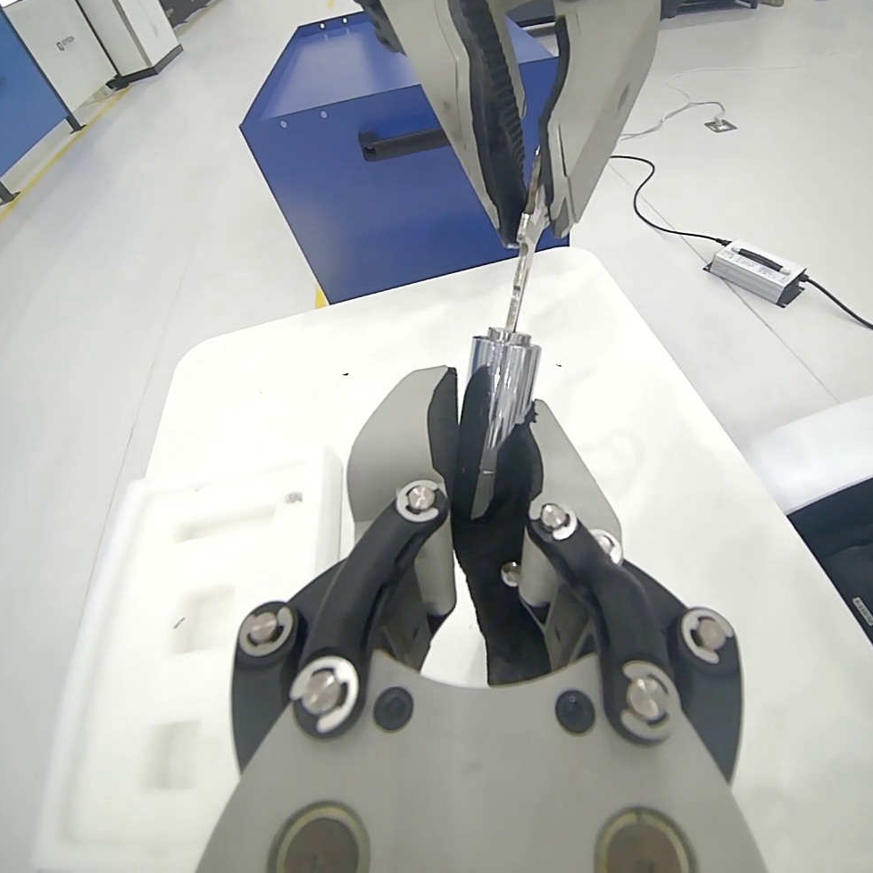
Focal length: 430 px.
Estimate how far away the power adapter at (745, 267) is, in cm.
129.9
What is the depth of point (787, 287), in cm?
128.2
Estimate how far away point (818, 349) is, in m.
1.203
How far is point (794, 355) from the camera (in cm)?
119.9
